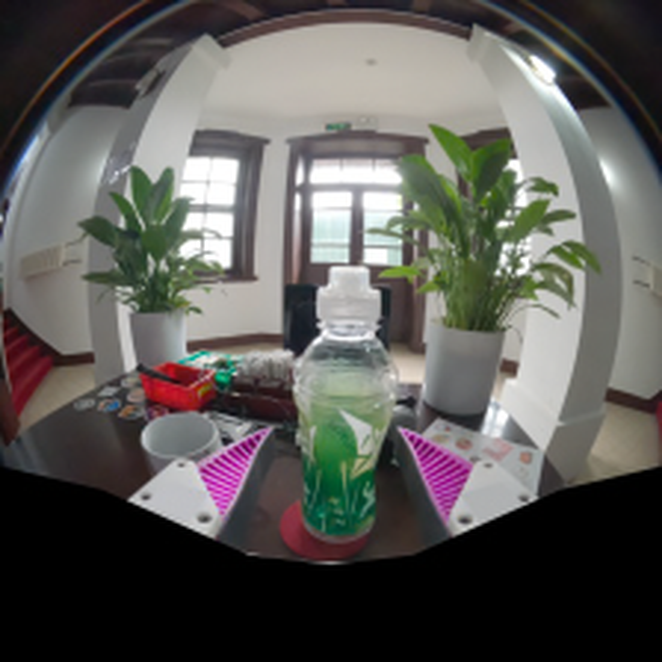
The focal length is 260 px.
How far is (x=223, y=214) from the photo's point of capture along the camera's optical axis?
2972 millimetres

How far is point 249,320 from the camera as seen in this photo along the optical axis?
3304 millimetres

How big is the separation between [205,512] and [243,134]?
12.493ft

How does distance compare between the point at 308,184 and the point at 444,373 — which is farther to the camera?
the point at 308,184

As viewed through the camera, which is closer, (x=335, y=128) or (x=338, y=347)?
(x=338, y=347)

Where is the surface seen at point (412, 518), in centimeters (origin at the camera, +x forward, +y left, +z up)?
(20.9, -8.5, -20.1)

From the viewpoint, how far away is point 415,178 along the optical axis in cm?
38.9

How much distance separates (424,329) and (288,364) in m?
2.912

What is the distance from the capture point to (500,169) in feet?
0.946

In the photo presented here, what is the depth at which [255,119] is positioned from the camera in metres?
2.538

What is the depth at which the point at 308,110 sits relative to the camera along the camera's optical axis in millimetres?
2378

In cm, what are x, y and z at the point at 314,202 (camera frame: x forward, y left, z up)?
(313.4, 23.8, 168.6)

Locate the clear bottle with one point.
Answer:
(344, 385)

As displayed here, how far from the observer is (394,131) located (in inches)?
98.91

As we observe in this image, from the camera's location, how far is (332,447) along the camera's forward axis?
0.454ft

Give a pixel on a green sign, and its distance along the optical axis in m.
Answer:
[335, 125], 2.594 m

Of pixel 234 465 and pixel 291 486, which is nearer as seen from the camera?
pixel 234 465

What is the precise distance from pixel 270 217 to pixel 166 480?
3.432m

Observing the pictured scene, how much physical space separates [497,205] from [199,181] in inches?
137.22
